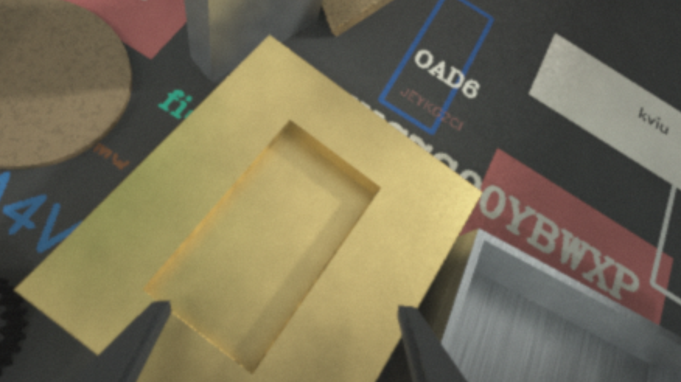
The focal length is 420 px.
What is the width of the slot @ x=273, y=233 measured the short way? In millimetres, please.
49

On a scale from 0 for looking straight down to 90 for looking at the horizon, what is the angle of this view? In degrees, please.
23

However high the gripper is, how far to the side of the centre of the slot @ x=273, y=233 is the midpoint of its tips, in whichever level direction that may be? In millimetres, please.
30

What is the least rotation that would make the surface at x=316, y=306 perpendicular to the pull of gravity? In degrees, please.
0

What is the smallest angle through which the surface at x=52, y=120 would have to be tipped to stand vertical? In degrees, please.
90

